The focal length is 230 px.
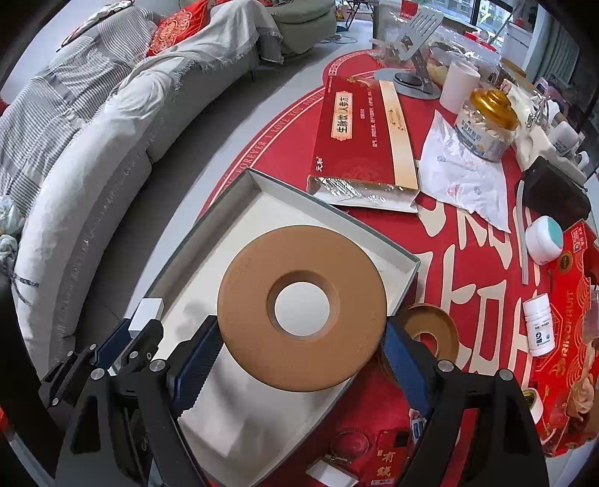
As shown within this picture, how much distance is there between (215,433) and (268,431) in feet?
0.190

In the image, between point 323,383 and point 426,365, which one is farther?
point 323,383

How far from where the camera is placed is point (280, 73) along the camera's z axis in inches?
45.42

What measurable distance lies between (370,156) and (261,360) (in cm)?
24.3

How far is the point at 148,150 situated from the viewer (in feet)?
2.174

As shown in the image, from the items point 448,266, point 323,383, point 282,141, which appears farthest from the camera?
point 282,141

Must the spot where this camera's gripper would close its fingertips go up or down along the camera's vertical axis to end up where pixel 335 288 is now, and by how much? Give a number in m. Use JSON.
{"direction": "up", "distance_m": 0.021}

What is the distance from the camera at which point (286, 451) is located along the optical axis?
162mm

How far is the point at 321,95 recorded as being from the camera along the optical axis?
13.37 inches

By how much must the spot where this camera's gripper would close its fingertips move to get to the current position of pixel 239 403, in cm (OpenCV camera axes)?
(-6.1, 10.4, 5.4)

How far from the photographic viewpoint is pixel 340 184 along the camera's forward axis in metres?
0.238

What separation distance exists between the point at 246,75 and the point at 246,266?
1.649 meters

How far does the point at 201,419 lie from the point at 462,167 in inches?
17.63

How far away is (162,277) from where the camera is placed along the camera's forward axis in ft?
0.698

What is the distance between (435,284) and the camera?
0.686 feet

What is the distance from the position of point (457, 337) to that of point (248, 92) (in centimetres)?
145.0

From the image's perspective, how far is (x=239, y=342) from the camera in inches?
3.86

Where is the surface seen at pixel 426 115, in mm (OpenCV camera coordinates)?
(218, -245, 305)

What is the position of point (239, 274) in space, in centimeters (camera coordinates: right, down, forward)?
(-3.0, 0.9, 10.9)

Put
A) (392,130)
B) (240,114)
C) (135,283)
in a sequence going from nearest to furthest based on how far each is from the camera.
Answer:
(392,130), (135,283), (240,114)

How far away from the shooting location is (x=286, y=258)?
0.367ft

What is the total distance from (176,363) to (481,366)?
10.63 inches

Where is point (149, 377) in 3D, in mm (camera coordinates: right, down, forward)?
(-55, 43, 61)

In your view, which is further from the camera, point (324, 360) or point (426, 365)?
point (324, 360)

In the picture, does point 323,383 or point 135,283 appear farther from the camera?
point 135,283

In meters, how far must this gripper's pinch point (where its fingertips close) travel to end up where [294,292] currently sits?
0.090

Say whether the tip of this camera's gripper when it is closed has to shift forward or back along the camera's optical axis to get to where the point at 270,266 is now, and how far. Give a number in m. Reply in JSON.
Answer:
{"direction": "back", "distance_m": 0.019}
